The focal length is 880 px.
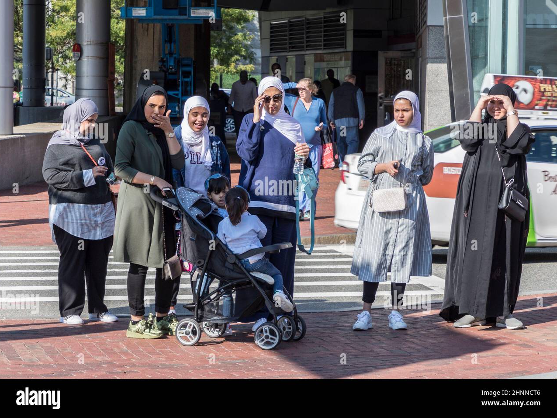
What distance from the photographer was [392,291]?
7348 millimetres

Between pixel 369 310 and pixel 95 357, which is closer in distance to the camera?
pixel 95 357

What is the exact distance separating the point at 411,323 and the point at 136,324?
2.37m

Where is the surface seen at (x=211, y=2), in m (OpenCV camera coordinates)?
(-2.04, -6.27, 26.92)

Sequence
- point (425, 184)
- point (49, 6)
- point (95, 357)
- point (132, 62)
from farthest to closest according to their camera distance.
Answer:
point (49, 6)
point (132, 62)
point (425, 184)
point (95, 357)

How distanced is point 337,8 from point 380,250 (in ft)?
80.3

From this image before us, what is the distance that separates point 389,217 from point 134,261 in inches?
81.8

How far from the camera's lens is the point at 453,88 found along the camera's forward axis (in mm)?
16298

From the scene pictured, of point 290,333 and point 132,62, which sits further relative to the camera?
point 132,62

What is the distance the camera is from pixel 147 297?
8.86m

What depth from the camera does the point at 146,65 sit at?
24671mm

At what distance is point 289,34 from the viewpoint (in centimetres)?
3466

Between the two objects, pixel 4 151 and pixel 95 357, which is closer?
pixel 95 357

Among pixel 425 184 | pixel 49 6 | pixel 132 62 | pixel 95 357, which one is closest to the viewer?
pixel 95 357

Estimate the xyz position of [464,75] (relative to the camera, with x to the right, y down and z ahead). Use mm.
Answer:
(3391, -2432, 16110)

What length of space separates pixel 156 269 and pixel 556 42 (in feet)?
41.8

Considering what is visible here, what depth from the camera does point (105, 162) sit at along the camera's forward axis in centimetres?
733

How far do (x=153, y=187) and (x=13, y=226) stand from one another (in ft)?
23.9

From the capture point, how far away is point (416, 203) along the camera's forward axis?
7203mm

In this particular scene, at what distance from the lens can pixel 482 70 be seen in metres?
16.6

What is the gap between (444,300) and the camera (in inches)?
298

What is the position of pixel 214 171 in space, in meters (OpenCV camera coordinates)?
(-0.50, -0.29, 6.98)

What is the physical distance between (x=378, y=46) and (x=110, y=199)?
2305 cm
